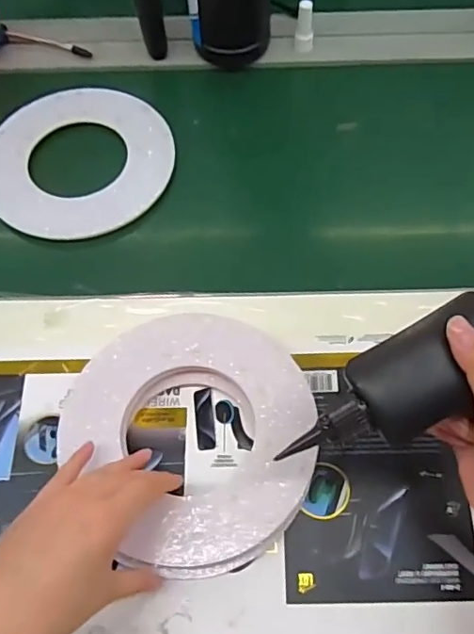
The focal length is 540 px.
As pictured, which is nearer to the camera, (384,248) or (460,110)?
(460,110)

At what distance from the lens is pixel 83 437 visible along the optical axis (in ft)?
1.354

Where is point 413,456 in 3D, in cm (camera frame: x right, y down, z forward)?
(14.0, 11.1, 41.4)

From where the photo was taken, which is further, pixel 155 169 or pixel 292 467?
pixel 155 169

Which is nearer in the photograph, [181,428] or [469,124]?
[181,428]

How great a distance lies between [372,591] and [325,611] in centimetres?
3.7

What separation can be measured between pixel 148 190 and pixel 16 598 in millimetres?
387

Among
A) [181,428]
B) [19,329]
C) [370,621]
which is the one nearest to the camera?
[370,621]

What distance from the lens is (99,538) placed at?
0.307 metres

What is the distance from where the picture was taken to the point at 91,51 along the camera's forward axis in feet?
2.159

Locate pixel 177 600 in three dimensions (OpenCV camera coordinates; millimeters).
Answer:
(-43, 207, 377)

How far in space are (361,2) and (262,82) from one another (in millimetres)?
945

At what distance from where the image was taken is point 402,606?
36.4 centimetres

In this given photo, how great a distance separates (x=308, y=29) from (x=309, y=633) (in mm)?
602

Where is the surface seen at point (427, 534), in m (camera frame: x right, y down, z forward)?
(0.145, 0.166, 0.391)

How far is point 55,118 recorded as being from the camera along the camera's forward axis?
61.0 centimetres

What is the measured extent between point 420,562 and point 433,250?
45.8cm

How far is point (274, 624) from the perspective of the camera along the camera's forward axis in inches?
14.49

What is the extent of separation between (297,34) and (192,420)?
45.5 cm

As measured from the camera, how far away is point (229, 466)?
425 mm

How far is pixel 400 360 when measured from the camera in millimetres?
300

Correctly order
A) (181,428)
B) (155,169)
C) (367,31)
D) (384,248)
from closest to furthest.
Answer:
(181,428) → (155,169) → (367,31) → (384,248)

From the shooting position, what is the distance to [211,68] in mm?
656
